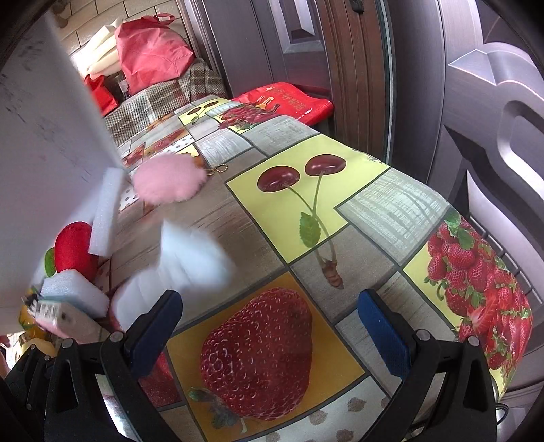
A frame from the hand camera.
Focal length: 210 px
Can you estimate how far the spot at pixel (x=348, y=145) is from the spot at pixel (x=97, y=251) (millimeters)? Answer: About 418 mm, straight-line.
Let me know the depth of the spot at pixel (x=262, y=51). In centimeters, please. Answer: I'd say 56.5 cm.
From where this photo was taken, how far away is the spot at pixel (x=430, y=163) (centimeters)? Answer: Estimated at 31.2 cm.
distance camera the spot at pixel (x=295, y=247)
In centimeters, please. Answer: The spot at pixel (x=295, y=247) sits about 14.1 cm away.
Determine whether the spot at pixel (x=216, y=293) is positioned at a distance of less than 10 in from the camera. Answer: yep
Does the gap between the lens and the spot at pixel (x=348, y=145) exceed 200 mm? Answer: yep
